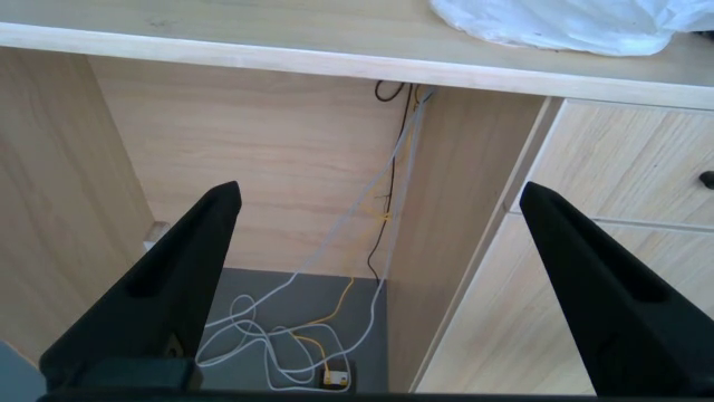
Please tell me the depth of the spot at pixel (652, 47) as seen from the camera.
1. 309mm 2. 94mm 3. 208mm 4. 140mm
1.
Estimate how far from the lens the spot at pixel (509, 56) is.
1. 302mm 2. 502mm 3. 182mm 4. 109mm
1.
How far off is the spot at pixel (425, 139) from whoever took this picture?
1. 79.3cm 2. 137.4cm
1.
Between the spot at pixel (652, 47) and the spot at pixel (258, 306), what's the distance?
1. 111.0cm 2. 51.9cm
1.
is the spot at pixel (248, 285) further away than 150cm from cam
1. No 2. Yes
1.
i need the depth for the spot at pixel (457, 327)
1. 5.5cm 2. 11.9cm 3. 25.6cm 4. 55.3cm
4.
